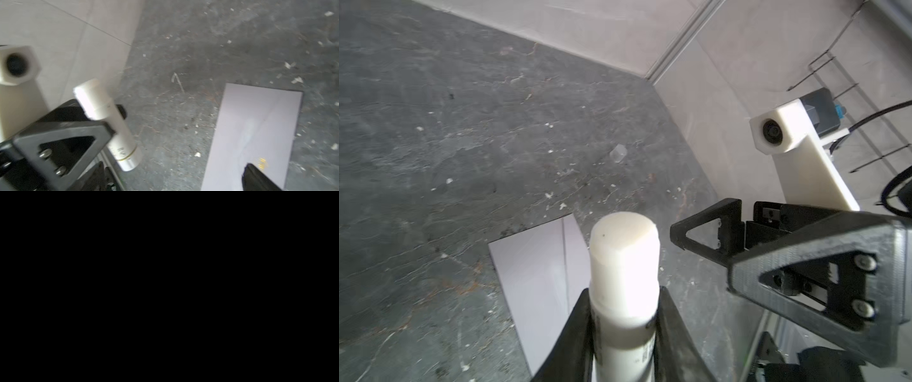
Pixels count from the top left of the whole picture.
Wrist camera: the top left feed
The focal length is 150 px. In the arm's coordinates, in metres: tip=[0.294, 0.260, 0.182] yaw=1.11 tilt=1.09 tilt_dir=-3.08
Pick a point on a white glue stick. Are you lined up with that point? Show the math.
White glue stick: pixel (120, 133)
Going straight down, the gripper lands at: (258, 159)
Error right in the picture ≈ -0.068 m
Error up in the picture ≈ 0.027 m
Picture right, in the arm's axes = (cos(yaw), sin(yaw)) = (cos(1.11), sin(1.11)) = (0.445, 0.896)
Picture up, in the arm's axes = (-sin(yaw), cos(yaw)) = (-0.896, 0.445)
Move = error right × picture right + error up × picture up = -0.068 × (0.445, 0.896) + 0.027 × (-0.896, 0.445) = (-0.054, -0.049) m
Target = tip + move = (0.294, 0.260) + (-0.054, -0.049) = (0.240, 0.211) m
Length of the move = √((-0.054)² + (-0.049)²) = 0.073 m
Lined up (within 0.02 m)? 0.073 ≥ 0.02, so no
